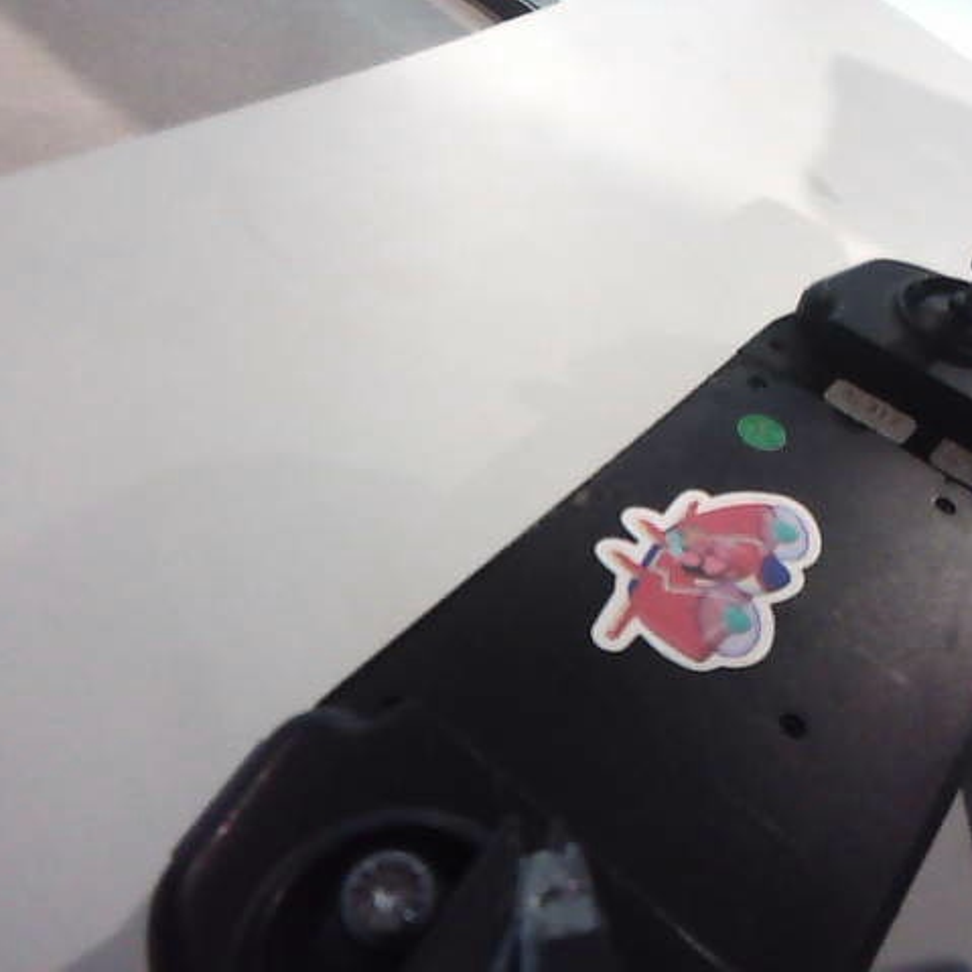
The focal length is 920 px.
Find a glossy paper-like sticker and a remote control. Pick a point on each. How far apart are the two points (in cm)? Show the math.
Glossy paper-like sticker: at (709, 575), depth ~ 16.0 cm
Remote control: at (802, 670), depth ~ 15.2 cm
Difference across the image ~ 2.1 cm
Depth difference = 16.0 - 15.2 = 0.8 cm
Distance = sqrt(difference across the image**2 + depth difference**2) = sqrt(2.1**2 + 0.8**2) = 2.2 cm
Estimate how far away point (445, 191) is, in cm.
24.4
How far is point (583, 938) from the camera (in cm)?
7.7
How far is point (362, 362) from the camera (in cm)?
20.1
